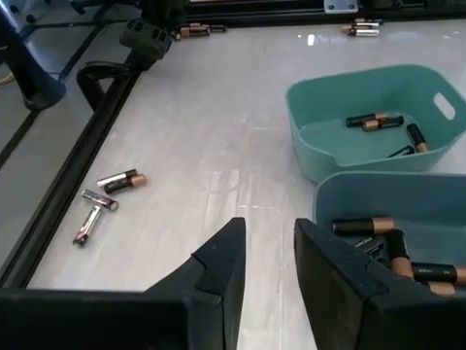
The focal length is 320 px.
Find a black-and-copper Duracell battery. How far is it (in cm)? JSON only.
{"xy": [83, 236], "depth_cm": 30.3}
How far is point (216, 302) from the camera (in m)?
0.06
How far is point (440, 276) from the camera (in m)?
0.23
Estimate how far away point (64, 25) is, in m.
2.57
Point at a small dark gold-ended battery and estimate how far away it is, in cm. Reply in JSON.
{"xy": [371, 225], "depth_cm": 26.4}
